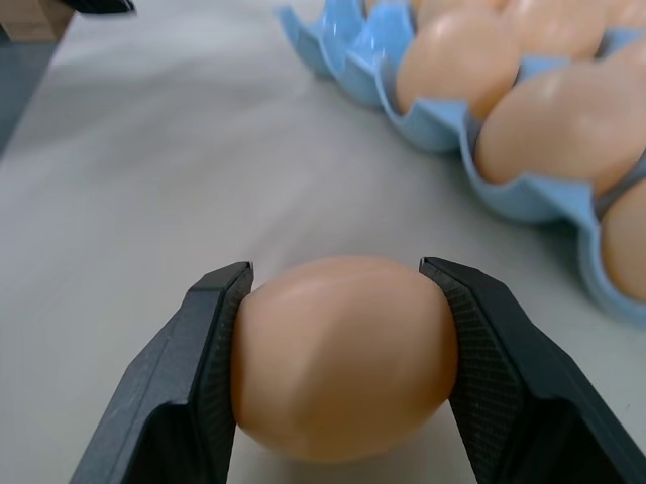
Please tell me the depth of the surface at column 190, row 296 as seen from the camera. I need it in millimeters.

It's about 76 mm away.

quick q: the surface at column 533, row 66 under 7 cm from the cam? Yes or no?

no

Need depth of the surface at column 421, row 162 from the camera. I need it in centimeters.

Roughly 17.4 cm.

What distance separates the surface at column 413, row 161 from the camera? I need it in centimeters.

The camera is 17.5 cm from the surface at column 413, row 161.

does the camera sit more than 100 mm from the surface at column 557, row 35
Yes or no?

yes

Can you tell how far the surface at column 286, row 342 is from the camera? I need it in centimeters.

Roughly 6.9 cm from the viewpoint.

